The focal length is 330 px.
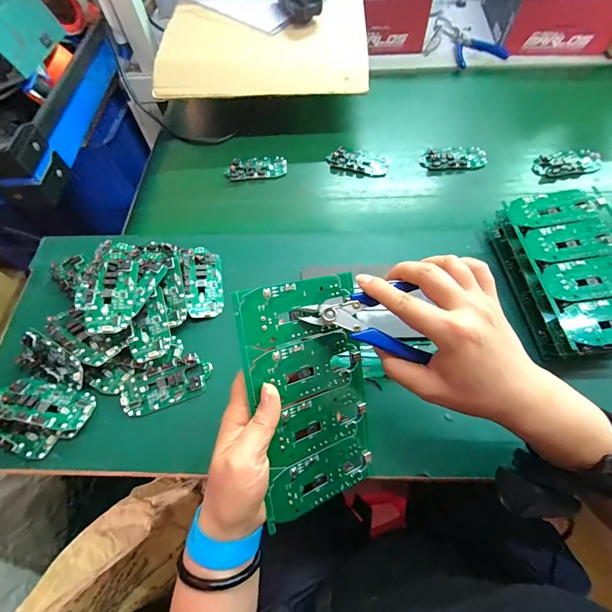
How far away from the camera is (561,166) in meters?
0.493

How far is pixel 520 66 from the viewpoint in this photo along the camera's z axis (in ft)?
1.918

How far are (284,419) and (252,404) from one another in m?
0.032

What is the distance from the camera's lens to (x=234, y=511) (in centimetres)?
22.4

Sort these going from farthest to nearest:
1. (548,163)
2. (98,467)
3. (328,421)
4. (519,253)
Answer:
(548,163), (519,253), (98,467), (328,421)

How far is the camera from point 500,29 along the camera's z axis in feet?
2.069

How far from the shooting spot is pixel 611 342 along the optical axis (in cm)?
32.0

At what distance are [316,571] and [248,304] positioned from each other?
1.301ft

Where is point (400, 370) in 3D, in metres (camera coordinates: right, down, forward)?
(0.072, 0.049, 0.256)

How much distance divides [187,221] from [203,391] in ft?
0.869

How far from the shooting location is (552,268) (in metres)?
0.358

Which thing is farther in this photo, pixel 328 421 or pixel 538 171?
pixel 538 171

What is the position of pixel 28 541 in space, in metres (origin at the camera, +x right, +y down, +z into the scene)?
(-0.473, 0.401, 0.569)

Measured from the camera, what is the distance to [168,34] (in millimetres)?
546

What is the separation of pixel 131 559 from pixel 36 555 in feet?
0.623

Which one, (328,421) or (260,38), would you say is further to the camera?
(260,38)

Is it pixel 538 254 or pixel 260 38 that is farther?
pixel 260 38

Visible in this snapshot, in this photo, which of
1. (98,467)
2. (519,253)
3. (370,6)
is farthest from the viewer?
(370,6)

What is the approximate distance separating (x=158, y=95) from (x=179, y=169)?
115mm

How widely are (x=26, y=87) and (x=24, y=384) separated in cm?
43.4

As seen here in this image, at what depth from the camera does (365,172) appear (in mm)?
517

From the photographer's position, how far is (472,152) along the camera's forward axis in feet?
1.707

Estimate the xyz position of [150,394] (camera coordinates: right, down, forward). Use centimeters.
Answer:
(-17.0, 9.7, 36.5)
